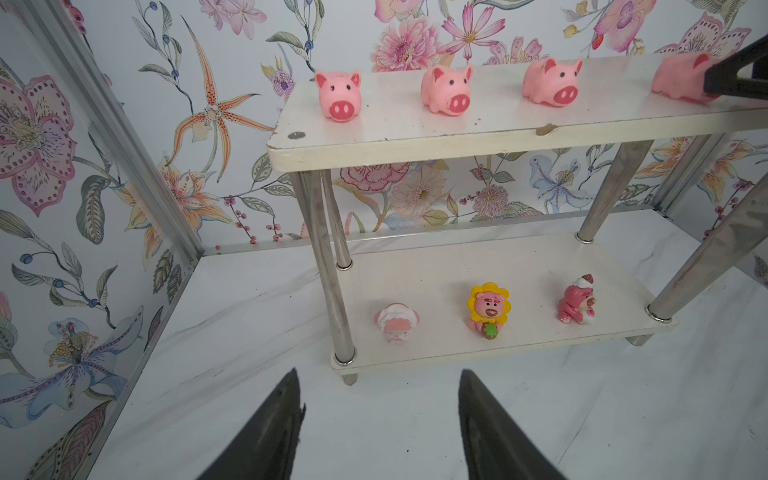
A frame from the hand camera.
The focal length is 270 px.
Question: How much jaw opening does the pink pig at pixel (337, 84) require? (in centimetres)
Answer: 2.9 cm

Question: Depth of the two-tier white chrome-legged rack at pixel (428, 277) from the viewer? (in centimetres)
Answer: 45.9 cm

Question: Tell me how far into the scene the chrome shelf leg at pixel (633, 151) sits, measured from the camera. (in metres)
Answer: 0.393 m

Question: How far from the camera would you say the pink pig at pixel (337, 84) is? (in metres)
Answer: 0.189 m

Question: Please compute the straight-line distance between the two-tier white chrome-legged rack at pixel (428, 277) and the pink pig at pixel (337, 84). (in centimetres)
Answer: 33.7 cm

